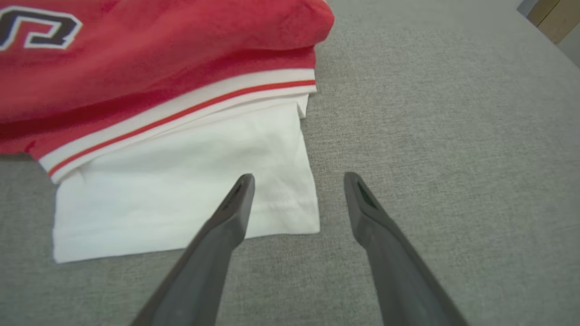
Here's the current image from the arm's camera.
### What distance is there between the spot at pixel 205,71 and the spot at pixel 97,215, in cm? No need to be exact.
10 cm or so.

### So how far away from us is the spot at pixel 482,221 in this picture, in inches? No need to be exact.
5 in, roughly.

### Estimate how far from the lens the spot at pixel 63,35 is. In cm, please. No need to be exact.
Roughly 11 cm.

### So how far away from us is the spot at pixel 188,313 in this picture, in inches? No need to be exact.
About 2 in from the camera.

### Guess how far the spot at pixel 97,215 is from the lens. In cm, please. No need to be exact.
The depth is 11 cm.

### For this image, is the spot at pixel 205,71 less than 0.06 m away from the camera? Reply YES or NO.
NO

